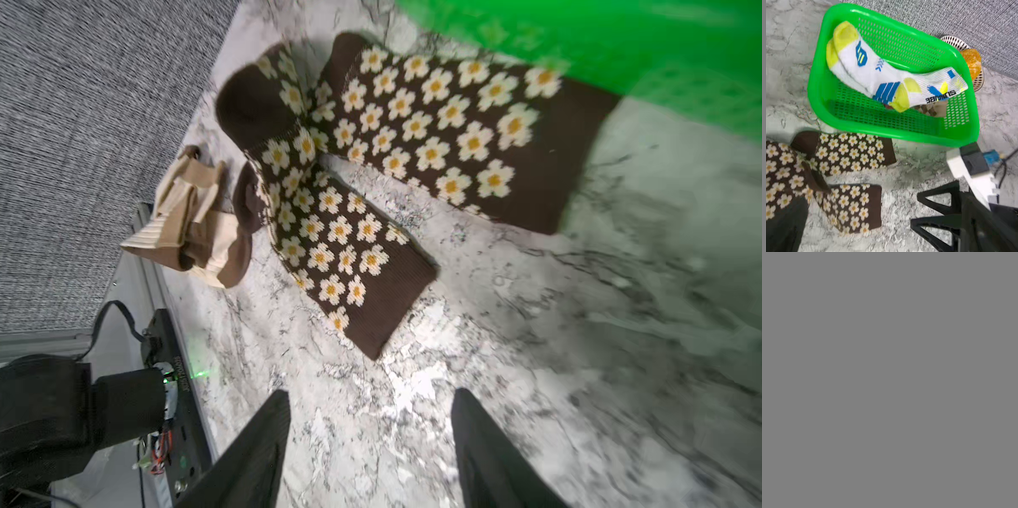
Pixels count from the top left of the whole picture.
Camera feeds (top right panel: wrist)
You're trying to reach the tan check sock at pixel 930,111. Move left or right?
right

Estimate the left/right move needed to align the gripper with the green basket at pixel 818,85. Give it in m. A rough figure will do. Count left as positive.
0.10

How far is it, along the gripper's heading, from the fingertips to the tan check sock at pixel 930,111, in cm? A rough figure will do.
33

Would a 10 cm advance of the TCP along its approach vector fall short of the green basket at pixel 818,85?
yes

